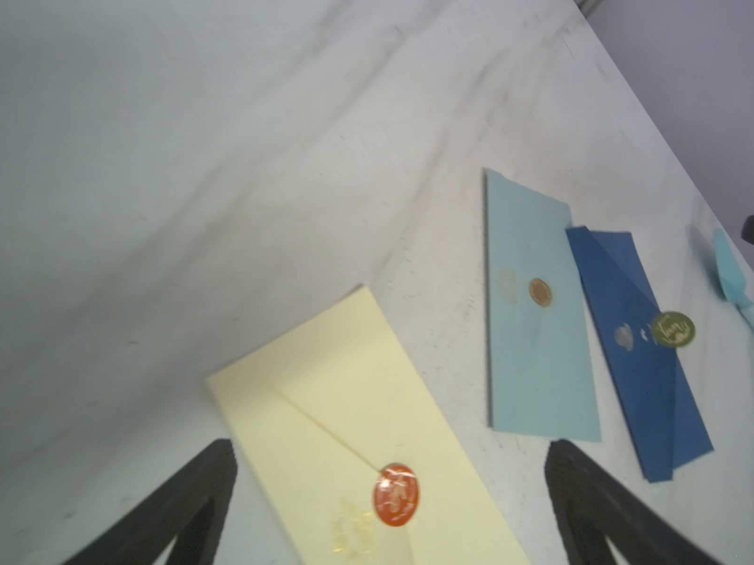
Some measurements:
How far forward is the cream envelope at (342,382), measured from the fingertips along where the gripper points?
That'd be 92 mm.

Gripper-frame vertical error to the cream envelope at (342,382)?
It's 59 mm down in the gripper's frame.

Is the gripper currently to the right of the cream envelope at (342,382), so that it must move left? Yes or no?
yes

